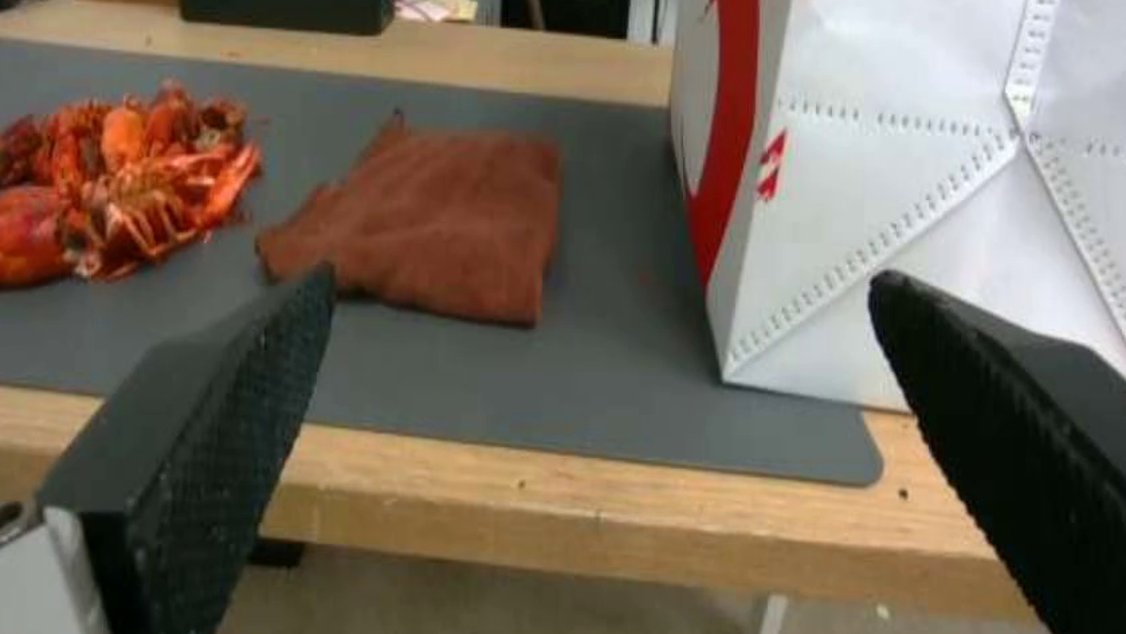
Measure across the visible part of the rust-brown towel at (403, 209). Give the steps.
Real size ≈ 14.1 cm
Opposite edges: (311, 193), (556, 238)
Apparent size = √((556 − 311)² + (238 − 193)²) = 249 px
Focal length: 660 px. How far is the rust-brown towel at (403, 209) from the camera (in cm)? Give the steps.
Depth = focal length × real size ÷ apparent size = 660 × 14.1 ÷ 249 = 37.4 cm
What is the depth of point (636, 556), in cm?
23.1
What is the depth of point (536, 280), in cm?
32.0
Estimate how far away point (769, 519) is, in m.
0.230
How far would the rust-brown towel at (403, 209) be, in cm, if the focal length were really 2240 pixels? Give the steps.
Depth = focal length × real size ÷ apparent size = 2240 × 14.1 ÷ 249 = 126.8 cm
